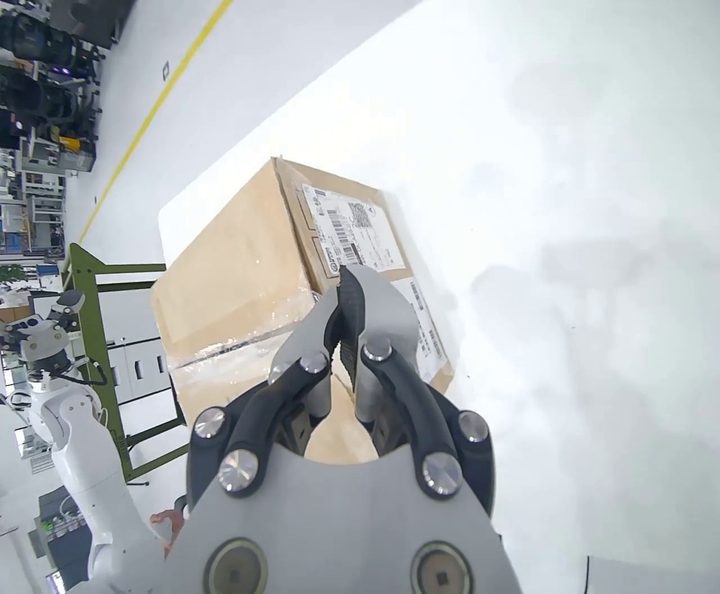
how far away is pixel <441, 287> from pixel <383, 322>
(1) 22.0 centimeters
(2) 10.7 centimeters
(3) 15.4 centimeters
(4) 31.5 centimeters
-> (1)
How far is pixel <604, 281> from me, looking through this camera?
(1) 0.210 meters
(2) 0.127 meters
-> (1)
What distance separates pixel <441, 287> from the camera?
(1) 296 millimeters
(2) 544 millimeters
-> (1)
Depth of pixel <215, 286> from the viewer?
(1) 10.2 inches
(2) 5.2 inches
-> (1)
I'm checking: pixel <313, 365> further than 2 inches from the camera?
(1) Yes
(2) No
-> (1)
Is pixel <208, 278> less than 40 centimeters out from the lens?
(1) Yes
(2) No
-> (1)
